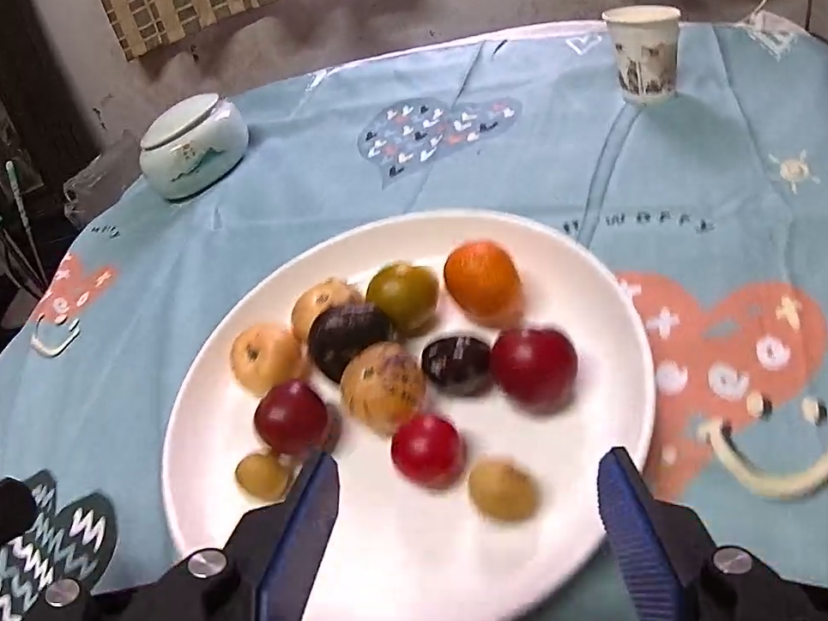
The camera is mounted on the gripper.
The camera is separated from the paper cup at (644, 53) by 39.8 cm.
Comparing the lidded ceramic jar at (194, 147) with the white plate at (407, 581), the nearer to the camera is the white plate.
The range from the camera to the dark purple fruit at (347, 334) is 25.8 cm.
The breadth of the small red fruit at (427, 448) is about 3.4 cm.
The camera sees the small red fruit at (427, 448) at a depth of 22.2 cm.
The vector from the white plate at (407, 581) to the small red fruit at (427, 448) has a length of 6.0 cm.
